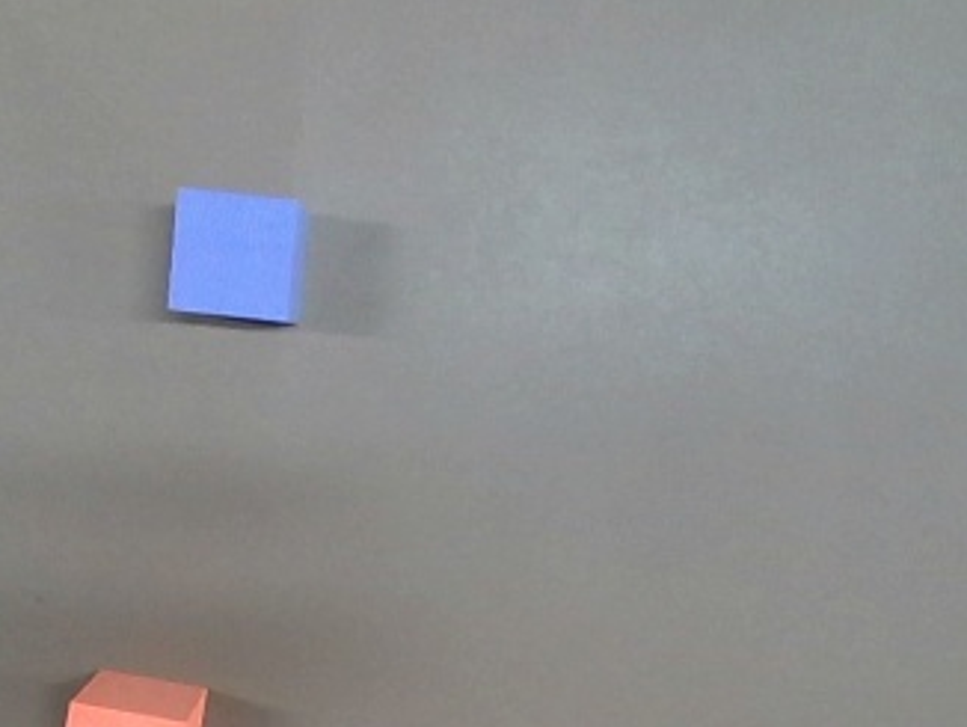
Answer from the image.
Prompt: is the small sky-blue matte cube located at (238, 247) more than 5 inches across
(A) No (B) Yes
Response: A

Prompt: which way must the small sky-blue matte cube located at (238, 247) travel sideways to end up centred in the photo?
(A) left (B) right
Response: B

